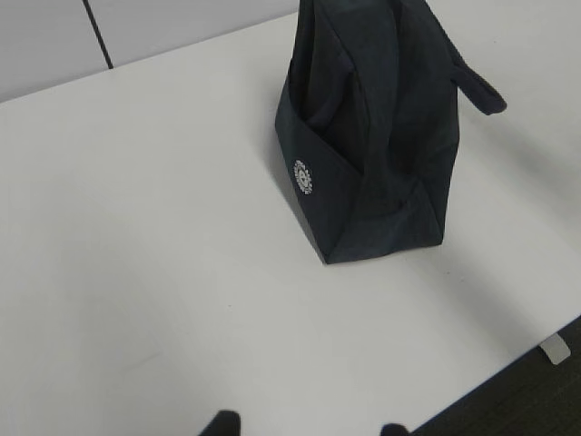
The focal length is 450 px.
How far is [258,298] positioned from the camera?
0.404 metres

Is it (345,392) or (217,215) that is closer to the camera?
(345,392)

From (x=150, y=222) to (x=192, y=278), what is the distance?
81 millimetres

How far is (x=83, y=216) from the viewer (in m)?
0.459

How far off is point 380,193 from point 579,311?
0.698 ft

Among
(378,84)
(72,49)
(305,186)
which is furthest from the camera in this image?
(72,49)

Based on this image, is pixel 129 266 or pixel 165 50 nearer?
pixel 129 266

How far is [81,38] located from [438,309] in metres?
0.525

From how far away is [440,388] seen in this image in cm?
35.7

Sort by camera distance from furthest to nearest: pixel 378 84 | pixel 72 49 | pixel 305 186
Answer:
1. pixel 72 49
2. pixel 305 186
3. pixel 378 84

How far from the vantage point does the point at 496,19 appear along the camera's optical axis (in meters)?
0.667

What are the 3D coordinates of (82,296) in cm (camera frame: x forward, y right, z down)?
(40.6, -18.8, 8.4)

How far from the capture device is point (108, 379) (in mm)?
363

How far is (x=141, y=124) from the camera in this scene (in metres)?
0.539

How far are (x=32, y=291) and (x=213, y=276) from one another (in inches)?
6.44

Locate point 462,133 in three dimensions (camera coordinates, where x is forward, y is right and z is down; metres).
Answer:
(0.529, 0.202, -0.083)

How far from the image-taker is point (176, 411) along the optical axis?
0.348 metres

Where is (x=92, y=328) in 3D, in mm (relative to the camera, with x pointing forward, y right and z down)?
(388, -171, 108)

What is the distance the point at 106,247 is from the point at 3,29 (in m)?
0.298

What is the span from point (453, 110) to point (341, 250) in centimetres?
15.1

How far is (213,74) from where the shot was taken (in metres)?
0.597

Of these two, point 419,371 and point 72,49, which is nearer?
point 419,371

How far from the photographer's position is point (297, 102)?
420mm
